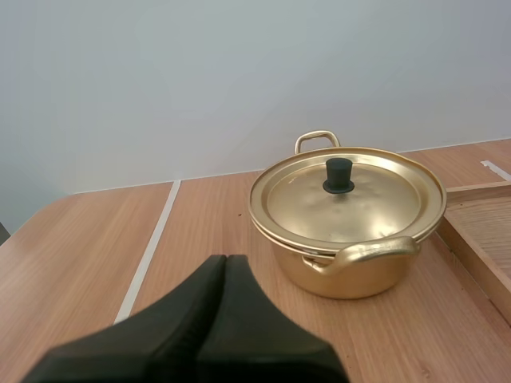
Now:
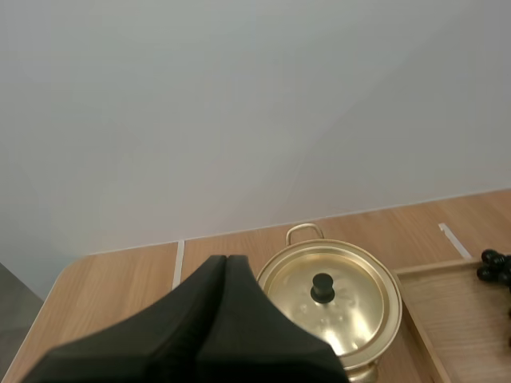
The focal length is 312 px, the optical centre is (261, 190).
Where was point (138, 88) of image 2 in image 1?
out of view
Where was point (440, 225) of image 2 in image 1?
[483, 162]
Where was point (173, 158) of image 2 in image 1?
[171, 66]
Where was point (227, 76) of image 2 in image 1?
out of view
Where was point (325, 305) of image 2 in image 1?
[341, 195]
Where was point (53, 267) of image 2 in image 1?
[36, 209]
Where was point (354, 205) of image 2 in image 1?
[377, 144]
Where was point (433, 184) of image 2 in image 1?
[472, 120]
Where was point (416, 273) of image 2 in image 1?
[458, 194]
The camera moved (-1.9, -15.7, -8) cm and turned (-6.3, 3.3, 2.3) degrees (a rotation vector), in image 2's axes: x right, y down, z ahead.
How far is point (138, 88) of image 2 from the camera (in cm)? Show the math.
Match in image 1: out of view, so can't triangulate
Depth ≈ 39.9 cm
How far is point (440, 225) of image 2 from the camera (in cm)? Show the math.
Match in image 1: (483, 162)
Lens distortion: small
With the camera's turn undone = (483, 162) rotated by (6.3, -3.3, -2.3) degrees = (459, 120)
Disparity in y = 120 - 225 = -105 px
Pixels from centre = 120 - 190 = -70 px
Depth = (focal length * move down - pixels from centre * move ahead) / disparity = (312 * (-15.7) - (-70) * (-8)) / (-105) = (-4898.4 - 560) / (-105) = -5458.4 / (-105) = 52.0 cm
